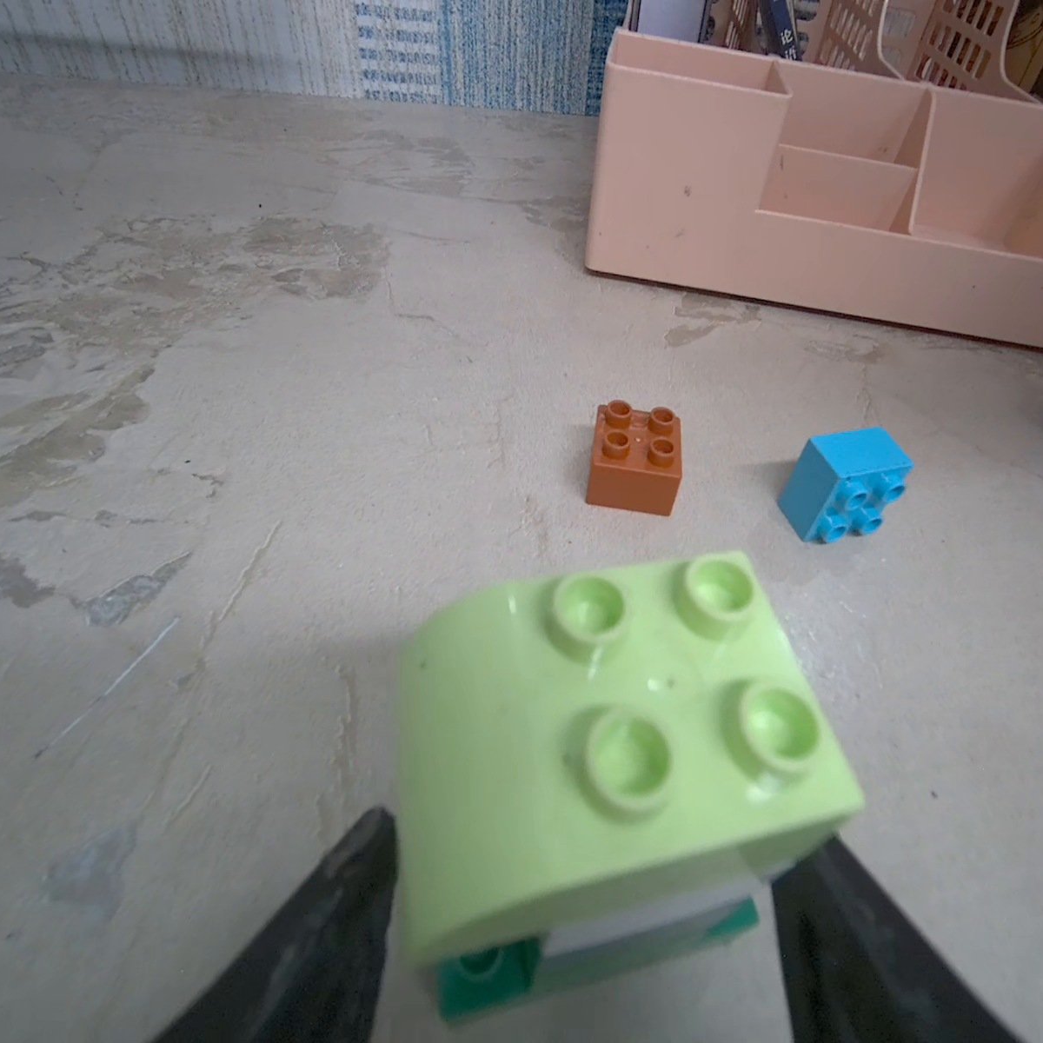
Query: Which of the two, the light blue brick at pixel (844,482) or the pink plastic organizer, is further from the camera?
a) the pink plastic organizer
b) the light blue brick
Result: a) the pink plastic organizer
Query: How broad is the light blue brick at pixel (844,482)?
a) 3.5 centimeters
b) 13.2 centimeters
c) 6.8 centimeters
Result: a) 3.5 centimeters
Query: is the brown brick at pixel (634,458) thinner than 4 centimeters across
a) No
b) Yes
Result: b) Yes
